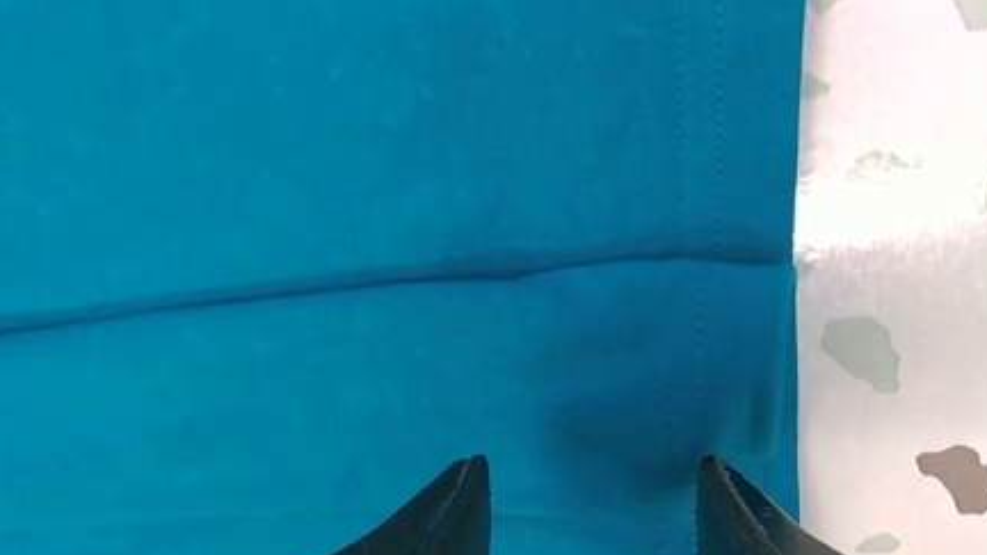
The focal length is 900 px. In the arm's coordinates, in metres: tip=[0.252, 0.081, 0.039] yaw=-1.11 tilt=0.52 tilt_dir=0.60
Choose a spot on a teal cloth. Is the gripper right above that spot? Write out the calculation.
Teal cloth: at (309, 161)
Going straight down, the gripper lands at: (603, 413)
Offset right in the picture ≈ -0.054 m
Offset up in the picture ≈ 0.049 m
Picture right, in the arm's axes = (cos(yaw), sin(yaw)) = (cos(-1.11), sin(-1.11)) = (0.445, -0.896)
Picture up, in the arm's axes = (-sin(yaw), cos(yaw)) = (0.896, 0.445)
Move = offset right · picture right + offset up · picture up = -0.054 · (0.445, -0.896) + 0.049 · (0.896, 0.445) = (0.020, 0.070) m
New position = tip + move = (0.252, 0.081) + (0.020, 0.070) = (0.272, 0.151) m
Distance to move = √(0.020² + 0.070²) = 0.073 m
Lined up (within 0.02 m)? 0.073 ≥ 0.02, so no
